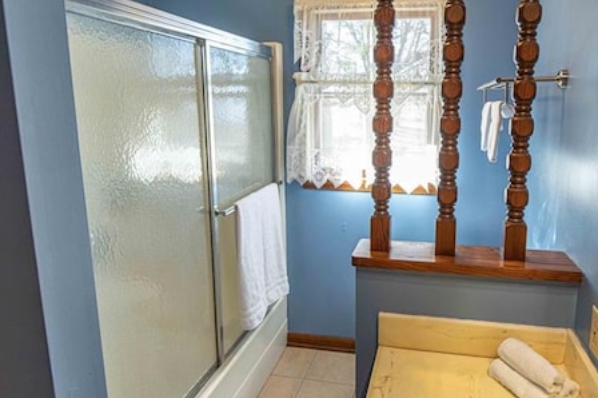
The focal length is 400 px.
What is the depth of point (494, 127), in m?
1.45
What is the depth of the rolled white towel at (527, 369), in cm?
102.7
